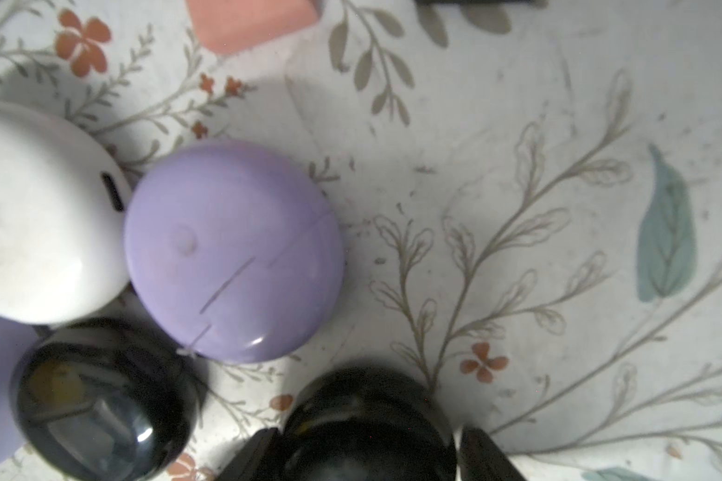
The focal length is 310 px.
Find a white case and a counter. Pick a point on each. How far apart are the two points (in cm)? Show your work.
White case: at (22, 211), depth ≈ 6.7 cm
Counter: at (567, 235), depth ≈ 7.6 cm
Gap across the image ≈ 12.3 cm
Depth gap = 7.6 − 6.7 = 0.9 cm
Straight-line distance = √(gap across the image² + depth gap²) = √(12.3² + 0.9²) = 12.3 cm
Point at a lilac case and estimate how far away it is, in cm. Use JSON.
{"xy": [235, 250], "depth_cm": 6.4}
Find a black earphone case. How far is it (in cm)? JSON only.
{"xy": [368, 471], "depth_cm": 7.7}
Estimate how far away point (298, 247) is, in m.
0.06
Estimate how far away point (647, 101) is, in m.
0.07
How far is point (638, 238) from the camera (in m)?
0.07
